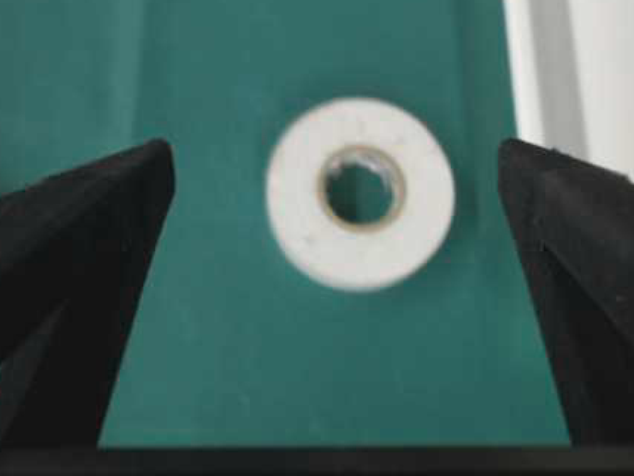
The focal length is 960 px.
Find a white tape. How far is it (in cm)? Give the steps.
Pixel: (359, 192)
Endpoints: (360, 99), (360, 290)
Size in pixels = 290 − 99 = 191 px
Actual size ≈ 7.7 cm
Distance = focal length × actual size ÷ size in pixels = 960 × 7.7 ÷ 191 = 38.7 cm
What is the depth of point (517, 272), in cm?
39.3
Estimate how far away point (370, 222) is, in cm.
39.2
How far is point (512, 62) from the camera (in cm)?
37.7
